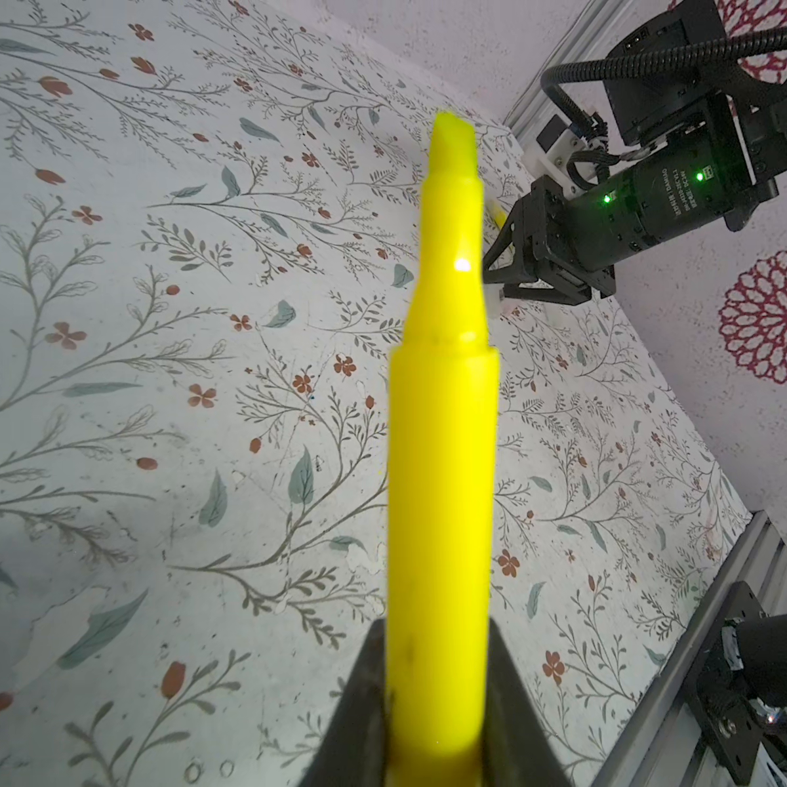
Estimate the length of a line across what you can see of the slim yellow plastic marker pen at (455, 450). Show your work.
Real size ≈ 1.4 cm
Endpoints: (389, 449), (495, 451)
Size in the image = √((495 − 389)² + (451 − 449)²) = 106 px
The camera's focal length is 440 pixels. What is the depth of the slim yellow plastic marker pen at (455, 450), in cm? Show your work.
Depth = focal length × real size ÷ size in the image = 440 × 1.4 ÷ 106 = 5.8 cm
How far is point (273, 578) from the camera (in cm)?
21.0
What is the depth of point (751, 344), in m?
0.628
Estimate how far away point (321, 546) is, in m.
0.231
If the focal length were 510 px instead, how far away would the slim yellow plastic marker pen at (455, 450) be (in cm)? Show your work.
Depth = focal length × real size ÷ size in the image = 510 × 1.4 ÷ 106 = 6.7 cm
